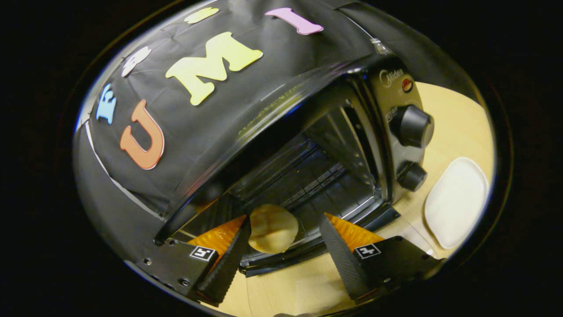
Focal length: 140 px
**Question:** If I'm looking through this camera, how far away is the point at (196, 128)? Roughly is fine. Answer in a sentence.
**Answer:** The z-distance from the camera to the point at (196, 128) is 45 cm.

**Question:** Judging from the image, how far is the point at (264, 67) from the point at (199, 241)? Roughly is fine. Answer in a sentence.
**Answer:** From the point at (264, 67) to the point at (199, 241) it is 58 cm.

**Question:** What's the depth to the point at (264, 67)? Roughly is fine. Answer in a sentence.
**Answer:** The point at (264, 67) lies at roughly 42 cm from the camera.

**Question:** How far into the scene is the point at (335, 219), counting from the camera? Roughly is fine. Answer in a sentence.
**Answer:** Along the camera's viewing axis, the point at (335, 219) is 13 cm out.

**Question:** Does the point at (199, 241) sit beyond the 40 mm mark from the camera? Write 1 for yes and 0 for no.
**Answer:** 1

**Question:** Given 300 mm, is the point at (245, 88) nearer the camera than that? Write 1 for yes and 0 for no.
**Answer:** 0

